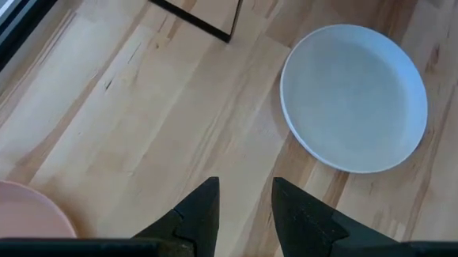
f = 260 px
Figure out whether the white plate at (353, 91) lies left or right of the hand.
Right, as far as I can tell.
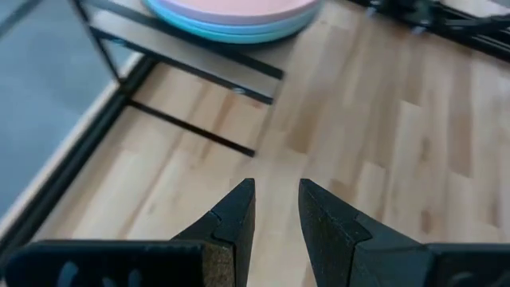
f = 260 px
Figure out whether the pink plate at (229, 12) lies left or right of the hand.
Left, as far as I can tell.
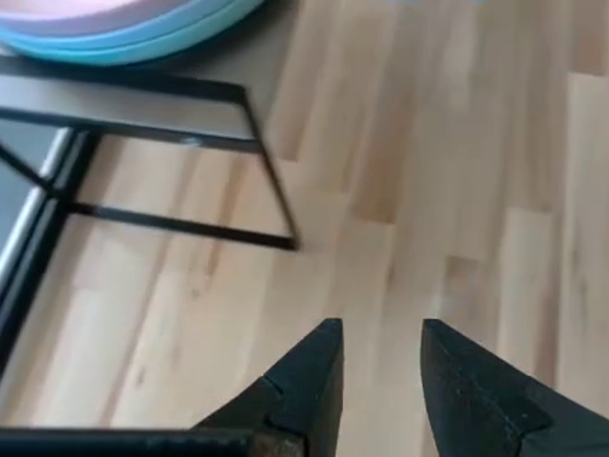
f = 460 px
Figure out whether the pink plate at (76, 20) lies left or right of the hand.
Left, as far as I can tell.
